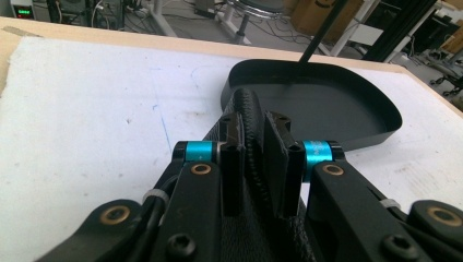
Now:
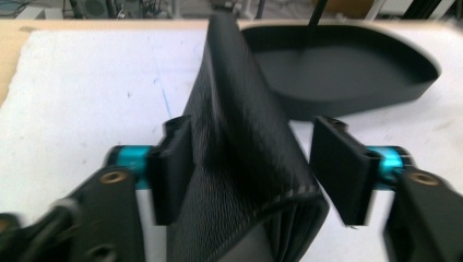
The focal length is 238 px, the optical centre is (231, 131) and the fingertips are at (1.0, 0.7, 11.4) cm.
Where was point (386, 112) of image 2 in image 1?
[357, 155]
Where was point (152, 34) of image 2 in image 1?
[149, 53]
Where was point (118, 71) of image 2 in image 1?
[116, 93]
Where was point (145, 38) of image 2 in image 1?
[143, 58]
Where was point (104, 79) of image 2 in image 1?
[102, 101]
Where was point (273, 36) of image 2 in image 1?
[266, 69]
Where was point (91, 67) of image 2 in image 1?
[88, 85]
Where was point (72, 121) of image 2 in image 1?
[71, 148]
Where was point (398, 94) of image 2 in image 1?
[368, 138]
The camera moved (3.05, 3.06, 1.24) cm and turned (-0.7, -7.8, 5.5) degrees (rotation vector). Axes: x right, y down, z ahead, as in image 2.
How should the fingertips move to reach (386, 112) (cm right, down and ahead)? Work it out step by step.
Same point in image 1: (357, 155)
Lens distortion: small
Corrected for the turn = (357, 155) rotated by (0.7, 7.8, -5.5) degrees = (404, 139)
Disparity in y = 139 − 112 = 27 px
Pixels from centre = 139 − 131 = 8 px
Depth = (focal length × move down − pixels from centre × move ahead) ÷ disparity = (238 × 3.06 − 8 × 1.24) ÷ 27 = (728.28 − 9.92) ÷ 27 = 718.36 ÷ 27 = 26.6 cm
Right of the camera = (x − centre x) × depth ÷ focal length = (386 − 231) × 26.6 ÷ 238 = 17.3 cm
Down from the camera = (y − centre y) × depth ÷ focal length = (112 − 131) × 26.6 ÷ 238 = -2.1 cm
From the fingertips = (right, down, depth) − fingertips = (17.3, -2.1, 26.6) − (1.0, 0.7, 11.4) = (16.3, -2.8, 15.2) cm
Between the fingers? no
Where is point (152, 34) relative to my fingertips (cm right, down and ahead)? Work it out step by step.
Same point in image 1: (149, 53)
Lens distortion: small
Corrected for the turn = (149, 53) rotated by (0.7, 7.8, -5.5) degrees = (177, 59)
Disparity in x = 177 − 152 = 25 px
Pixels from centre = 177 − 231 = -54 px
Depth = (focal length × move right − pixels from centre × move ahead) ÷ disparity = (238 × 3.05 − (-54) × 1.24) ÷ 25 = (725.9 − (-66.96)) ÷ 25 = 792.86 ÷ 25 = 31.7 cm
Right of the camera ≈ -10.7 cm
Down from the camera ≈ -13.0 cm
From the fingertips = (right, down, depth) − fingertips = (-10.7, -13.0, 31.7) − (1.0, 0.7, 11.4) = (-11.7, -13.7, 20.3) cm
Between the fingers? no
